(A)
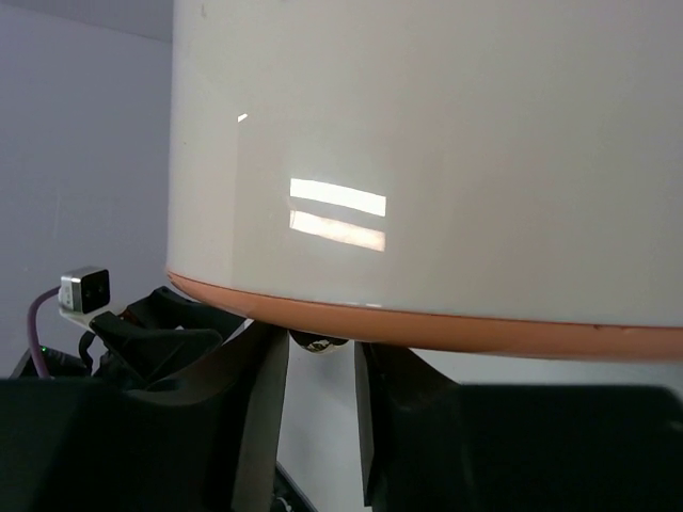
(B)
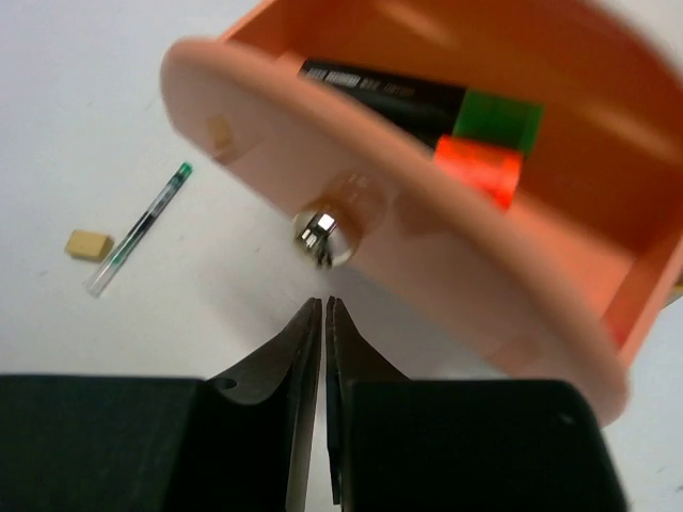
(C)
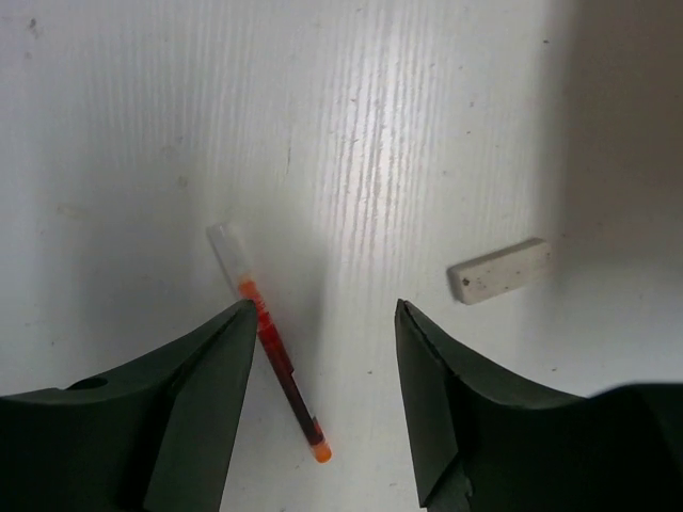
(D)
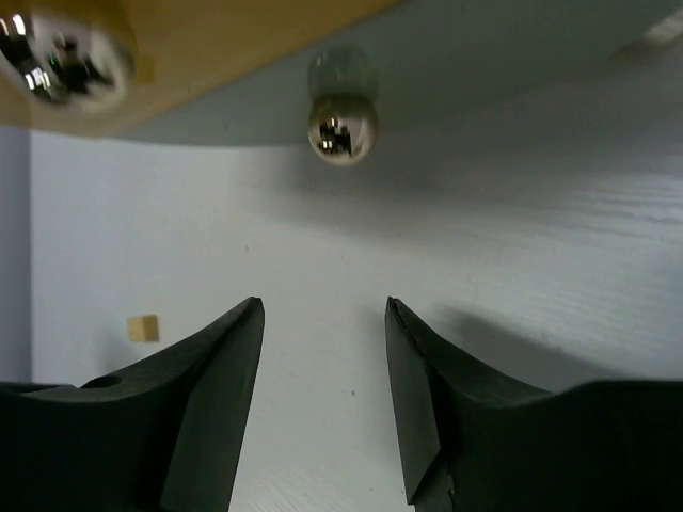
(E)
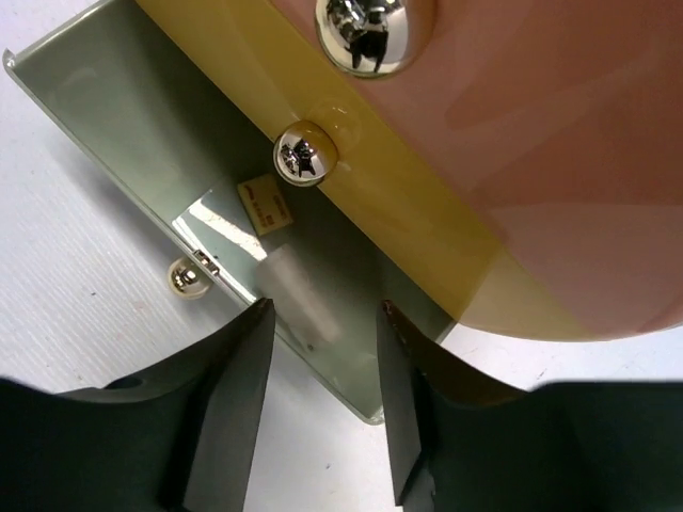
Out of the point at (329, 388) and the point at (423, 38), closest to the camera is the point at (423, 38).
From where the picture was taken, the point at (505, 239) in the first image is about 6.8 centimetres away.
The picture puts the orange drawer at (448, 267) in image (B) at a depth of 11.4 centimetres.
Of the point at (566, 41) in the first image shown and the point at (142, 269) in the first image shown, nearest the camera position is the point at (566, 41) in the first image shown.
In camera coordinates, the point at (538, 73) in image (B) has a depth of 17.7 centimetres.
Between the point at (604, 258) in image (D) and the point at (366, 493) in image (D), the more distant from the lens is the point at (366, 493) in image (D).
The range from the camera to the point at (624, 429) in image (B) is 29.5 centimetres.
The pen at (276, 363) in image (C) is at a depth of 21.7 centimetres.
